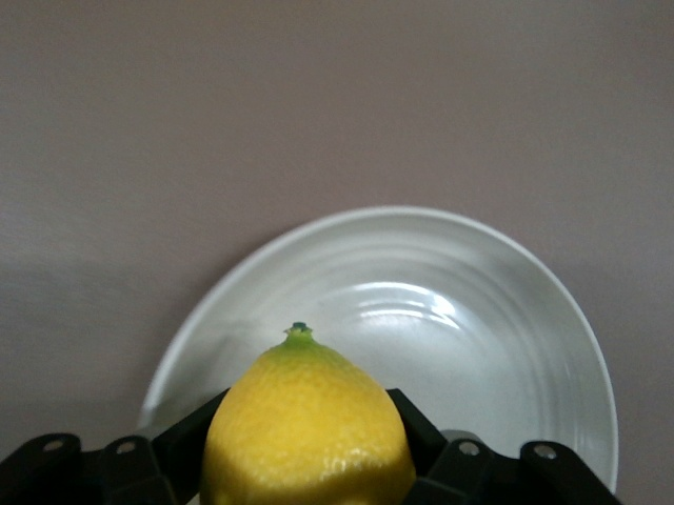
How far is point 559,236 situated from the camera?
0.206 meters

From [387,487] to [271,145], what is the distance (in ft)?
0.449

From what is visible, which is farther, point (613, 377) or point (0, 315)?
point (613, 377)

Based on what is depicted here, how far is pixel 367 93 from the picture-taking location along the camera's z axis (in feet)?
0.610

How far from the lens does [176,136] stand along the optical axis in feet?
0.545

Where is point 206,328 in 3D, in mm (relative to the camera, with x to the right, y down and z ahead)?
(-47, 26, 145)

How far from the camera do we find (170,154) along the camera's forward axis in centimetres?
16.5

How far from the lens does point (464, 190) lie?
195mm

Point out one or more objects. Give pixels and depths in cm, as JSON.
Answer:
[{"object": "lemon", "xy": [304, 421], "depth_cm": 10.1}, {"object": "beige-cream plate", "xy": [474, 316], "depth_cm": 18.3}]

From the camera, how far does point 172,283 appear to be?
0.535 feet

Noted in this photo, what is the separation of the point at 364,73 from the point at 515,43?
8.4 centimetres

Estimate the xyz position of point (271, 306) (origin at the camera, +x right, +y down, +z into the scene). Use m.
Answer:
(-0.026, 0.019, 0.156)

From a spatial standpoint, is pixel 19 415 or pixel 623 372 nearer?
pixel 19 415

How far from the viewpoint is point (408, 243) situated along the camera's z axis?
16.9 centimetres

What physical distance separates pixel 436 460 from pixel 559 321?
117 millimetres

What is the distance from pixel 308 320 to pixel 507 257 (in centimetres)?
8.9

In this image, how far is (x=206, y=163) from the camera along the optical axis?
168 mm

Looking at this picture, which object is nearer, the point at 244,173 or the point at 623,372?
the point at 244,173
